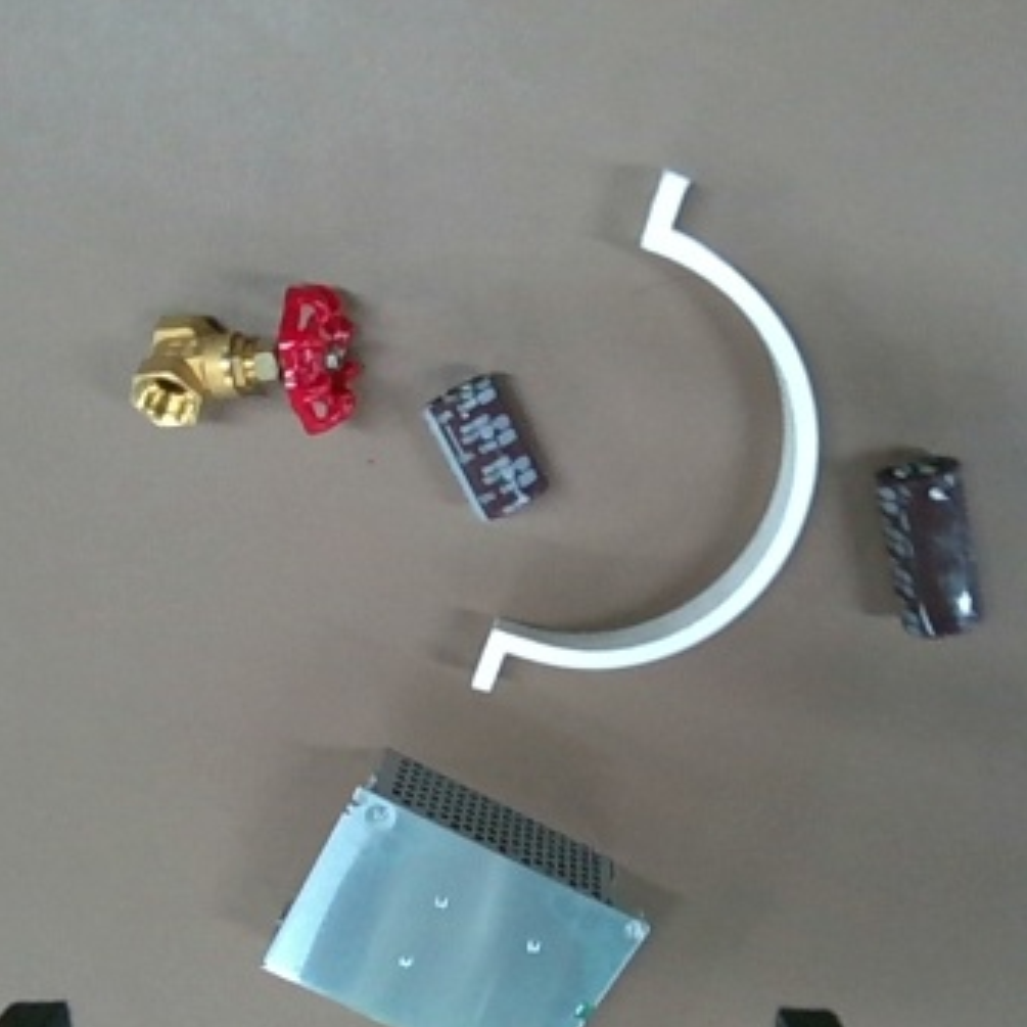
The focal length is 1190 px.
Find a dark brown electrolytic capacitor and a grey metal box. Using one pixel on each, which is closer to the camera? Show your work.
Dark brown electrolytic capacitor: at (921, 495), depth ≈ 42.0 cm
Grey metal box: at (449, 918), depth ≈ 47.7 cm
Compare the depths: 42.0 < 47.7
Answer: dark brown electrolytic capacitor
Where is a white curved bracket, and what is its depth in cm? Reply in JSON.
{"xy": [721, 602], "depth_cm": 44.1}
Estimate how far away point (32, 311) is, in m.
0.438
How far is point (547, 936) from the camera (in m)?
0.478
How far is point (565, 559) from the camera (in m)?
0.462
